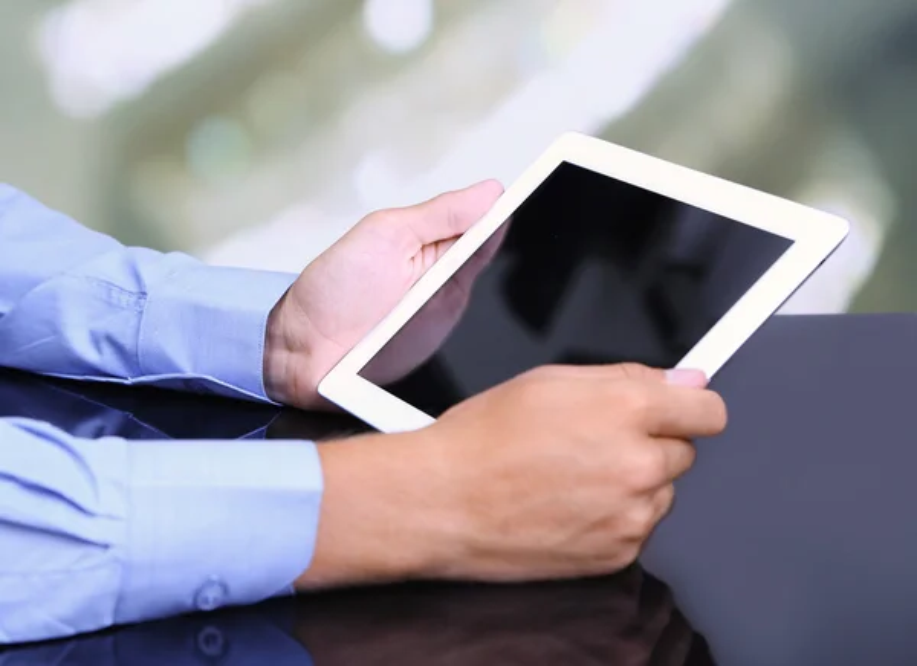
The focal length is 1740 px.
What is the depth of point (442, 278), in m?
0.955
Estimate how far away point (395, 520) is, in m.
0.790
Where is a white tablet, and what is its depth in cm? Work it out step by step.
Pixel: (590, 281)
Edge pixels: (320, 387), (842, 222)
Size in the image = √((842 - 320)² + (387 - 222)²) = 547 px
Real size ≈ 28.0 cm
Depth = focal length × real size / size in the image = 1740 × 28.0 / 547 = 89.1 cm
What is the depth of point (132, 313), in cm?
106.1
